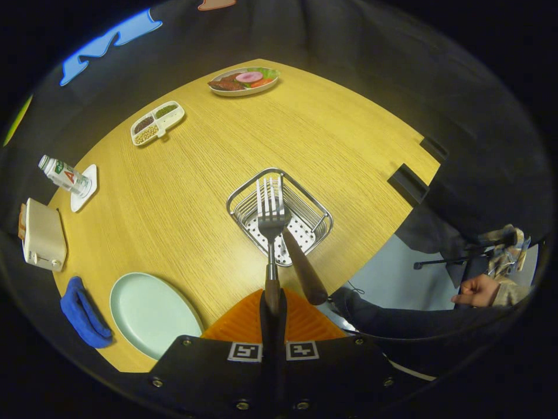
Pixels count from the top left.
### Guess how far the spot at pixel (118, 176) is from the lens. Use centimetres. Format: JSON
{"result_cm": 32.9}

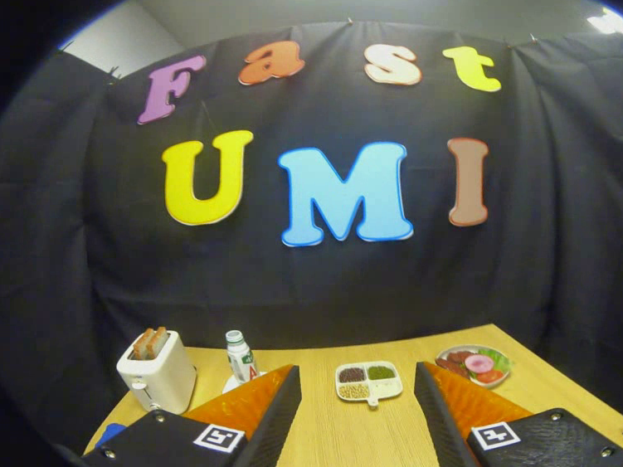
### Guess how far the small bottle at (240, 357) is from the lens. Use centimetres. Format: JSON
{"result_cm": 50.1}

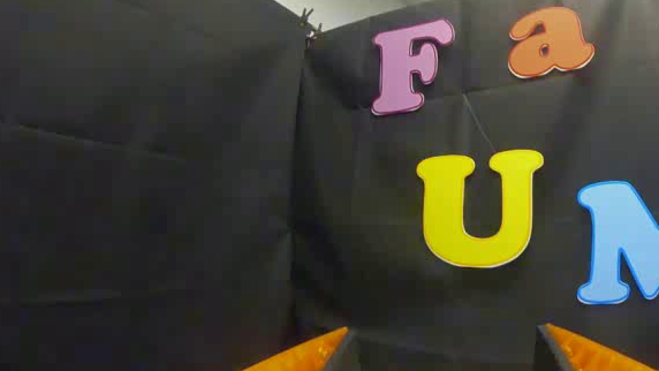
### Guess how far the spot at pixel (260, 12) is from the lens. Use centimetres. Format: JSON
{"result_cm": 98.2}

